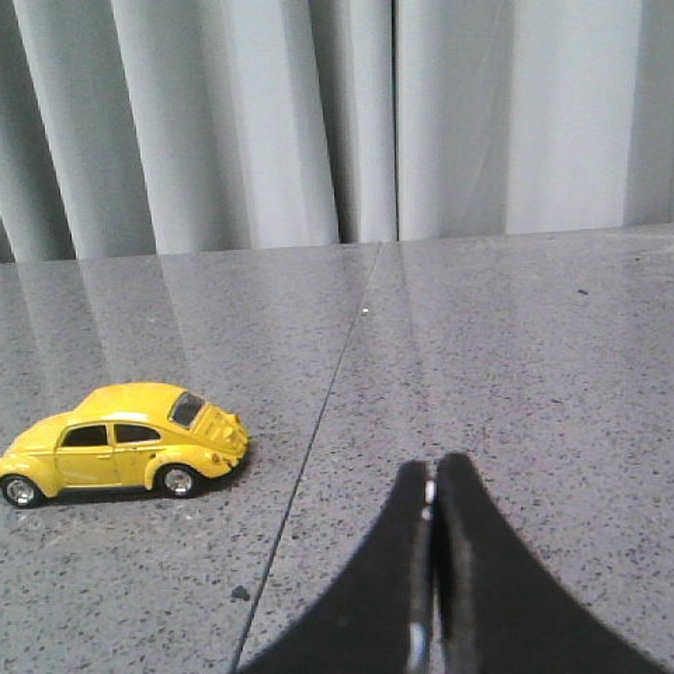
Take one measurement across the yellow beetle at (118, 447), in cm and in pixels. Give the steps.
Physical span ≈ 4.6 cm
Edges: (115, 385), (121, 486)
Span in pixels = √((121 - 115)² + (486 - 385)²) = 101 px
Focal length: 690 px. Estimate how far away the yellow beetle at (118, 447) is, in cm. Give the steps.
Distance from the camera = focal length · physical span / span in pixels = 690 · 4.6 / 101 = 31.4 cm
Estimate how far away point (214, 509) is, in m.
0.292
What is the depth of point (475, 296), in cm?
51.8
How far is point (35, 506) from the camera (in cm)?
30.3
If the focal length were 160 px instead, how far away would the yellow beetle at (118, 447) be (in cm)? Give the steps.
Distance from the camera = focal length · physical span / span in pixels = 160 · 4.6 / 101 = 7.3 cm
